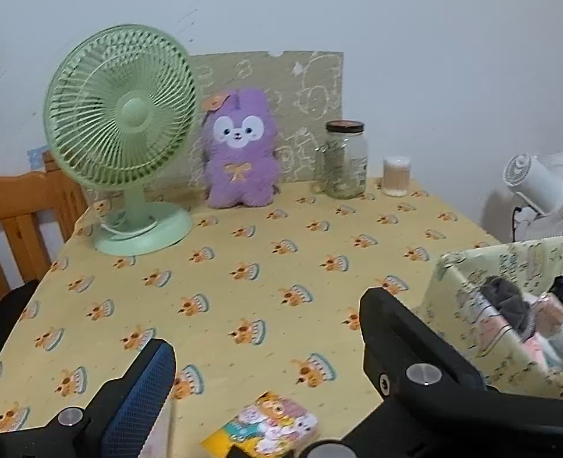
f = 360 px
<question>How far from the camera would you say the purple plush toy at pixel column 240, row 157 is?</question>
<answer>61.6 cm</answer>
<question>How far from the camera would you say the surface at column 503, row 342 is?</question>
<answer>19.2 cm</answer>
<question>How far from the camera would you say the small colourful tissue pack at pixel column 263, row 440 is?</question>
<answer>21.5 cm</answer>
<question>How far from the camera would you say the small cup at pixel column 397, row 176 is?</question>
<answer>66.9 cm</answer>
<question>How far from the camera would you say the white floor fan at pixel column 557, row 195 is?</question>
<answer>66.5 cm</answer>
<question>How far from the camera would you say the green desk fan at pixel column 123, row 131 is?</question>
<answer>39.3 cm</answer>
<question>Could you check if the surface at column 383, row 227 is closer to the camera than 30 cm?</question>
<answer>nope</answer>
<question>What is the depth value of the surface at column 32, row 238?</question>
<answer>67.2 cm</answer>
